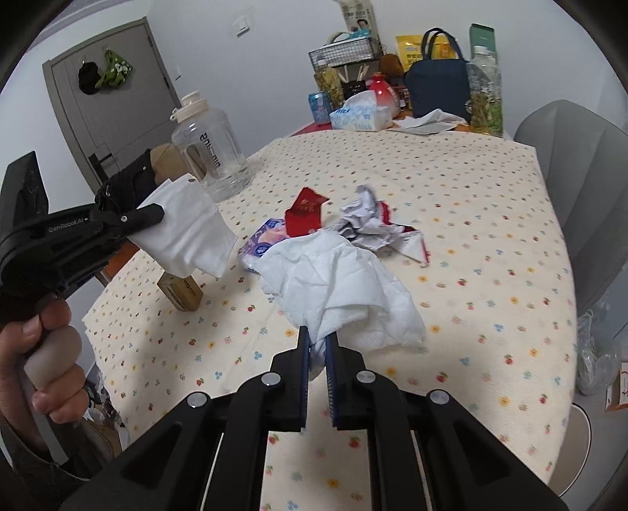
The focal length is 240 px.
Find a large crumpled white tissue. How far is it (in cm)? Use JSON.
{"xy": [338, 287], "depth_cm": 12.4}
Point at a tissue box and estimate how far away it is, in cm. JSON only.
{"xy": [359, 114], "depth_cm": 48.7}
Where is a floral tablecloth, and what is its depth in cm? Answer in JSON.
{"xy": [471, 220], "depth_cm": 22.9}
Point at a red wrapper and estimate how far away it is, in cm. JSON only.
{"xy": [305, 210], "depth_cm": 24.9}
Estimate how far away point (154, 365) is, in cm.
20.7
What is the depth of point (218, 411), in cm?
6.5
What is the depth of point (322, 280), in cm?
12.7
